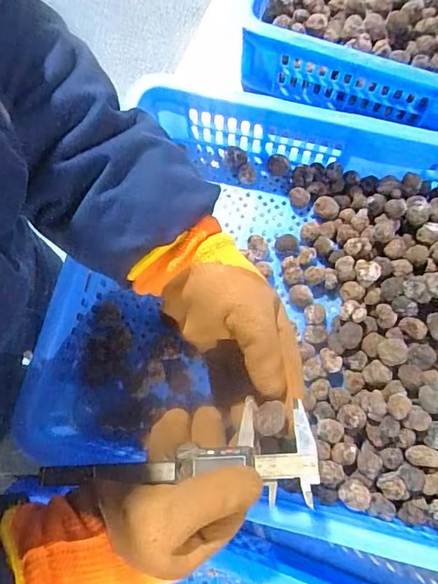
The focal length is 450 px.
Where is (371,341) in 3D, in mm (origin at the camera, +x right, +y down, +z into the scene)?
(163, 52, 479)

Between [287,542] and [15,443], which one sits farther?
[287,542]

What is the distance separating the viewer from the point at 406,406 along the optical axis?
0.428 meters

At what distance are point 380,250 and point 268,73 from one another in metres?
0.268

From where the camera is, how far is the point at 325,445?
1.489 feet

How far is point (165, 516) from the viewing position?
0.286 meters

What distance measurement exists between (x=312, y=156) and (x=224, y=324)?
0.302 meters

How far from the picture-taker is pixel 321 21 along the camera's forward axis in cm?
55.3

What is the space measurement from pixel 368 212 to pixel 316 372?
195 mm

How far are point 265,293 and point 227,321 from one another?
0.117 ft

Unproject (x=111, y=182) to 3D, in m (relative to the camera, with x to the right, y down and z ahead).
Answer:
(-0.073, -0.075, 0.307)

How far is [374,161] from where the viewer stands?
517 millimetres

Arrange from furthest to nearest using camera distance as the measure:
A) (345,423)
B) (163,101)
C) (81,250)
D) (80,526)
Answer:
(163,101) > (345,423) > (81,250) > (80,526)

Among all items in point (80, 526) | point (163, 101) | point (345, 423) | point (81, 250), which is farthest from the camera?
point (163, 101)

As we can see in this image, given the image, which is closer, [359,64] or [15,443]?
[15,443]

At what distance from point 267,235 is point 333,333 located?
5.36 inches

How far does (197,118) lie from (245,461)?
38.7 centimetres

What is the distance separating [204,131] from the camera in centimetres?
54.8

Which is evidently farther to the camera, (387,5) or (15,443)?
(387,5)

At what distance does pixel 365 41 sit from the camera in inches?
21.20

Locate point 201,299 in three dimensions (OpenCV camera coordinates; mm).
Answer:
(-13, 6, 329)

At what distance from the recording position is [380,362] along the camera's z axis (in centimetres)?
46.8

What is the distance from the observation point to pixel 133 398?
1.597 feet
